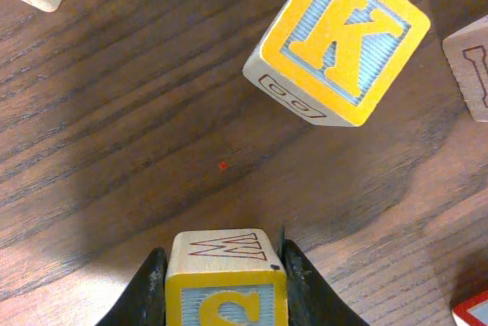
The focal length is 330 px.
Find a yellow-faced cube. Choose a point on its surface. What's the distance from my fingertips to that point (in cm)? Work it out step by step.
Where the fingertips would meet: pixel (215, 275), depth ≈ 9.5 cm
Yellow-faced cube: pixel (227, 302), depth ≈ 7.8 cm
Forward = object depth − fingertip depth = 7.8 − 9.5 = -1.7 cm
Right of the fingertips ≈ 0.3 cm
Down from the fingertips ≈ 0.1 cm
Distance = √(forward² + right² + down²) = √((-1.7)² + 0.3² + 0.1²) = 1.7 cm
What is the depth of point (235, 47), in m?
0.101
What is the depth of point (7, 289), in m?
0.105
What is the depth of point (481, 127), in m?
0.108
